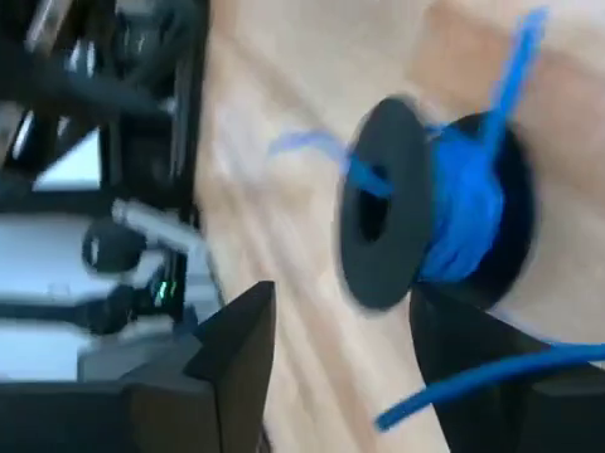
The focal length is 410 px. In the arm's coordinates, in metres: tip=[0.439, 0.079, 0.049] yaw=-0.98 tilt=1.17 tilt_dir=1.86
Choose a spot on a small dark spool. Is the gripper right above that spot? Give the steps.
Small dark spool: pixel (387, 225)
Spot straight below the gripper: (481, 281)
Gap right in the image ≈ -0.012 m
Gap up in the image ≈ 0.018 m
Image right, in the arm's axes = (cos(yaw), sin(yaw)) = (cos(-0.98), sin(-0.98)) = (0.557, -0.830)
Image up, in the arm's axes = (-sin(yaw), cos(yaw)) = (0.830, 0.557)
Move = gap right × image right + gap up × image up = -0.012 × (0.557, -0.830) + 0.018 × (0.830, 0.557) = (0.008, 0.020) m
New position = tip + move = (0.439, 0.079) + (0.008, 0.020) = (0.447, 0.099) m
Length of the move = √(0.008² + 0.020²) = 0.022 m
Lined up (within 0.02 m)? 0.022 ≥ 0.02, so no
